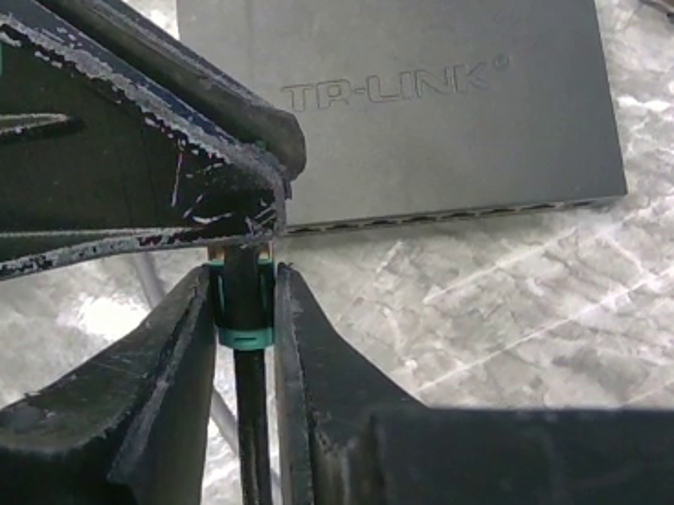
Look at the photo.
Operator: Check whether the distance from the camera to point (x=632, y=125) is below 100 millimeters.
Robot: No.
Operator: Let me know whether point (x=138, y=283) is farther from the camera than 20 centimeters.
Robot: Yes.
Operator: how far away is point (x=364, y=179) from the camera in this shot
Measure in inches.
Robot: 10.6 inches.
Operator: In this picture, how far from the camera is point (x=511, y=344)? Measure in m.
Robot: 0.282 meters.
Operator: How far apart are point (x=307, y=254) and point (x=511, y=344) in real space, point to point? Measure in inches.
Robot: 3.3 inches.
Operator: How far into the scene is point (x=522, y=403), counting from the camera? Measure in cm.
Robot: 27.9 centimeters.
